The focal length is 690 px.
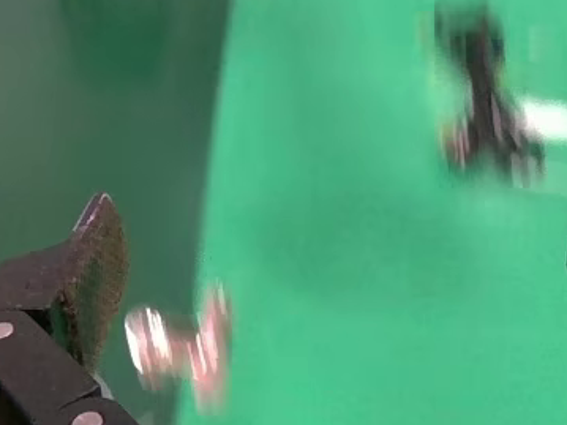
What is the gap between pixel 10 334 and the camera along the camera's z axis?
0.099 meters

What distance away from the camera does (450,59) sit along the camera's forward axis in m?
0.622

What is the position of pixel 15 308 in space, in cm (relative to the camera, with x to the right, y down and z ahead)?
(-4.0, 1.4, 10.5)

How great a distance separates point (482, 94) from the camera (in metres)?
0.598

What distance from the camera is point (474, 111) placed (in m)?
0.587

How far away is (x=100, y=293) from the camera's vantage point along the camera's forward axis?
128mm

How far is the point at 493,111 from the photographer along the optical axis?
587 millimetres

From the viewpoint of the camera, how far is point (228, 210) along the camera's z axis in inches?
20.94

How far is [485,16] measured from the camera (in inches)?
25.76

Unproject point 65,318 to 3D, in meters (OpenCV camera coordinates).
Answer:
(-0.035, 0.017, 0.113)

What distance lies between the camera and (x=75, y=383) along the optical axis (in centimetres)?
9.0
